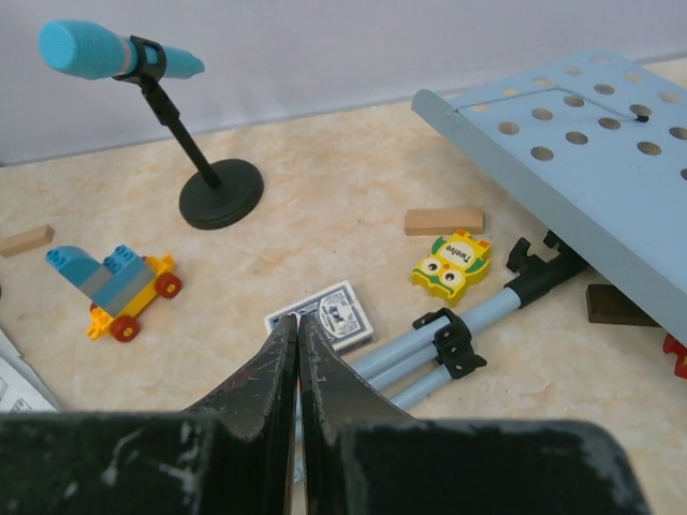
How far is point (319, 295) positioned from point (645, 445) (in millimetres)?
275

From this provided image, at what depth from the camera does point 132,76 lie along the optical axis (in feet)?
1.38

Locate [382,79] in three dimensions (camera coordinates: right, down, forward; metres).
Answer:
(0.052, -0.242, 0.639)

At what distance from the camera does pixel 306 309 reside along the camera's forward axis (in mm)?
438

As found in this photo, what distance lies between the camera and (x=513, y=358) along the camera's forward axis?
1.274ft

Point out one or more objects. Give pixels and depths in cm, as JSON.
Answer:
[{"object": "legs", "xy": [456, 332], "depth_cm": 36.6}]

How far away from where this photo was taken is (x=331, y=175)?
571 millimetres

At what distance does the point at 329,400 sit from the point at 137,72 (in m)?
0.44

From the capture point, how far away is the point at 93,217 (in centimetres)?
62.8

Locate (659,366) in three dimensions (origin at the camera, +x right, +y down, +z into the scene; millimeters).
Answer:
(237, 82, 362)

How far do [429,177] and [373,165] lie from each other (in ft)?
0.24

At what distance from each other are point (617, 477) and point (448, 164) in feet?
1.74

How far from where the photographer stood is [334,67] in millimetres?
627

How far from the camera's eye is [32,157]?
0.78 meters

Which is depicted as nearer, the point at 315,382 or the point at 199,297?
the point at 315,382

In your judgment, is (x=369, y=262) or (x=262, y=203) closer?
(x=369, y=262)

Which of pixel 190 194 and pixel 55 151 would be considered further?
pixel 55 151

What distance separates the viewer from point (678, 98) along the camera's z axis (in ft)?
1.46
